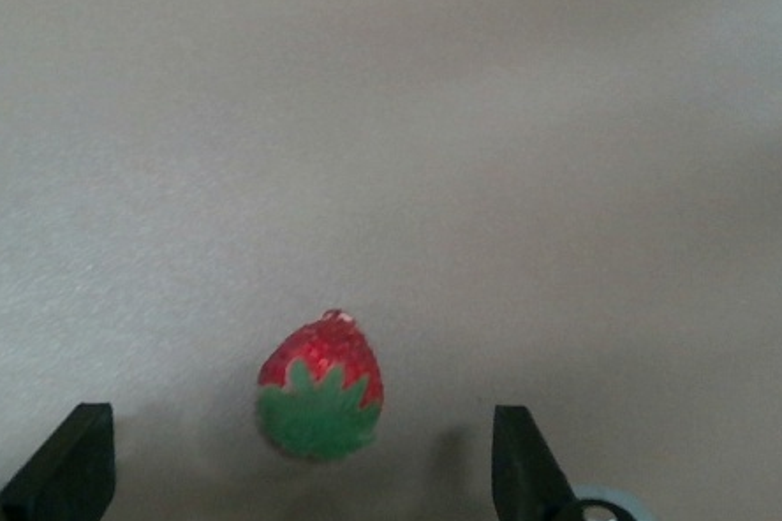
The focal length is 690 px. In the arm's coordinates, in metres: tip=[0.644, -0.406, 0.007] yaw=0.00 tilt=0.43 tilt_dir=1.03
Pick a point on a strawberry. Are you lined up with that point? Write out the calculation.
Strawberry: at (321, 388)
Spot straight below the gripper: (304, 424)
Error right in the picture: about 0.004 m
Error up in the picture: about 0.008 m
Picture right, in the arm's axes = (cos(yaw), sin(yaw)) = (cos(0.00), sin(0.00)) = (1.000, 0.000)
Picture up, in the arm's axes = (-sin(yaw), cos(yaw)) = (0.000, 1.000)
Move = error right * picture right + error up * picture up = 0.004 * (1.000, 0.000) + 0.008 * (0.000, 1.000) = (0.004, 0.008) m
Goal = tip + move = (0.644, -0.406) + (0.004, 0.008) = (0.648, -0.398) m
Length of the move = sqrt(0.004^2 + 0.008^2) = 0.009 m
Lined up (within 0.02 m)? 0.009 < 0.02, so yes
